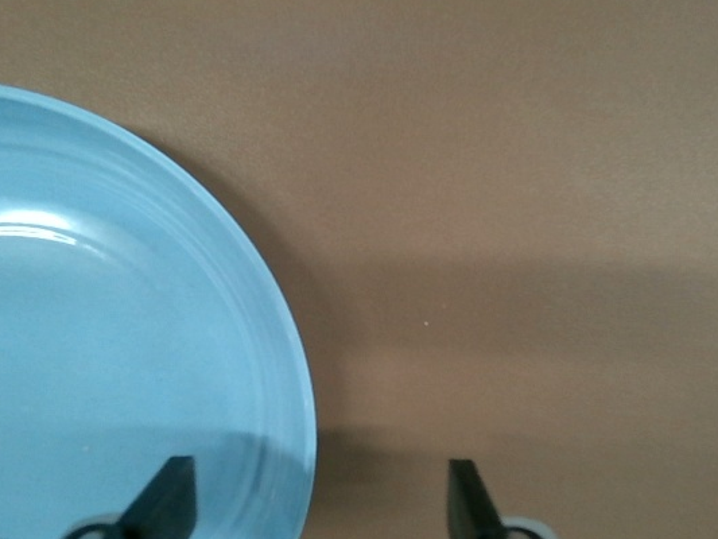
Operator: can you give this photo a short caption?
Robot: blue plate on a brown surface
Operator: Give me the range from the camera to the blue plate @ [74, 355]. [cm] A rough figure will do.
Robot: 17 cm
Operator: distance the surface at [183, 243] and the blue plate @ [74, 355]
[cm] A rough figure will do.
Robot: 5 cm
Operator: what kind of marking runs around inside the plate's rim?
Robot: faint concentric rings
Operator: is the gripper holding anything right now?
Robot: no, there's nothing between its two fingers.
